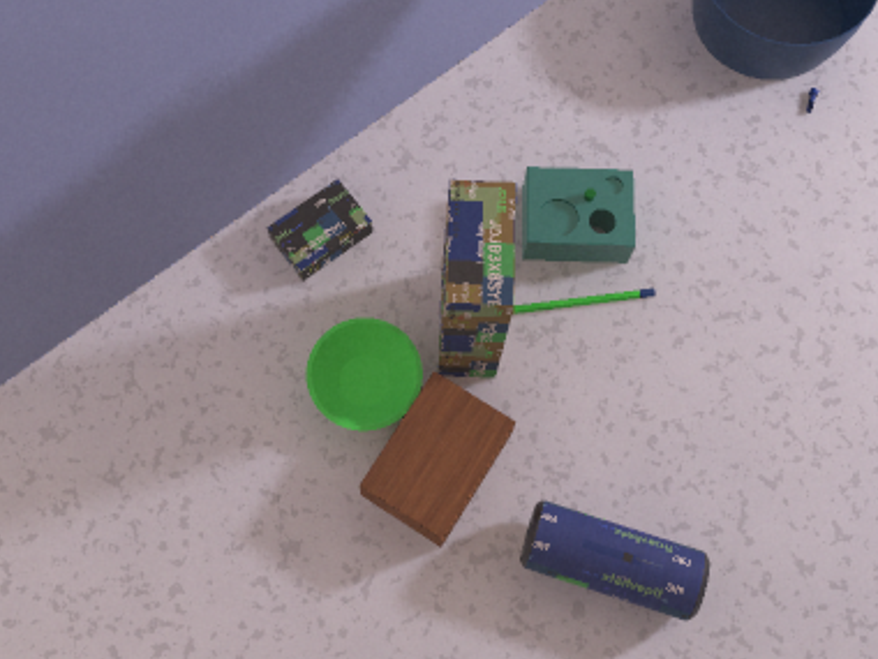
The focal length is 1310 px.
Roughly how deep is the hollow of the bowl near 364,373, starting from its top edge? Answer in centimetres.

2.3

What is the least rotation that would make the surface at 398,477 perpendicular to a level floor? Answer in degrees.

90

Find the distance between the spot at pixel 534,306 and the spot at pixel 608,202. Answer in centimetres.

10.5

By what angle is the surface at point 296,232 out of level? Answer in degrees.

0

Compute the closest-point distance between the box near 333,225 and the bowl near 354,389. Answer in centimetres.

5.4

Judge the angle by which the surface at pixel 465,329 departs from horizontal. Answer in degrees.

90

